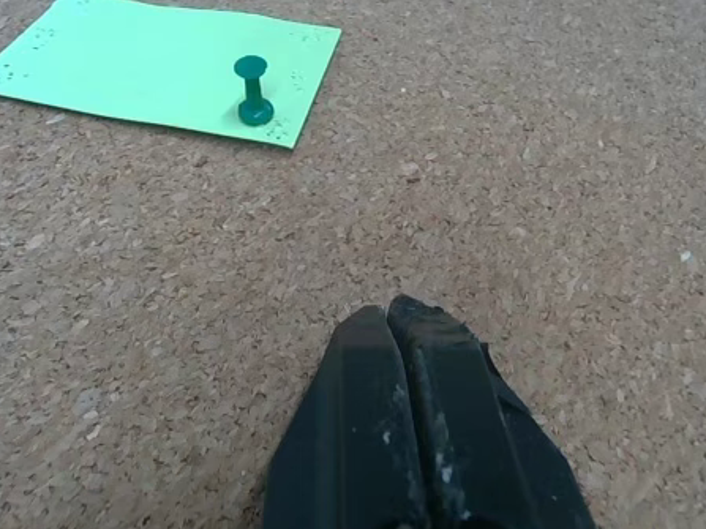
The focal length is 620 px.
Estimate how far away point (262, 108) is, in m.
0.137
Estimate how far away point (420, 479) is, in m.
0.061
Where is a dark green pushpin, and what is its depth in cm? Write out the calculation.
Location: (256, 109)
Edge pixels: (250, 55), (257, 124)
Size in the image = √((257 − 250)² + (124 − 55)²) = 69 px
Actual size ≈ 1.5 cm
Distance from the camera = focal length × actual size ÷ size in the image = 620 × 1.5 ÷ 69 = 13.5 cm
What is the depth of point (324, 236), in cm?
11.9
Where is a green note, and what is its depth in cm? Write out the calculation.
Location: (103, 56)
Edge pixels: (19, 37), (316, 88)
Size in the image = √((316 − 19)² + (88 − 37)²) = 301 px
Actual size ≈ 7.6 cm
Distance from the camera = focal length × actual size ÷ size in the image = 620 × 7.6 ÷ 301 = 15.7 cm
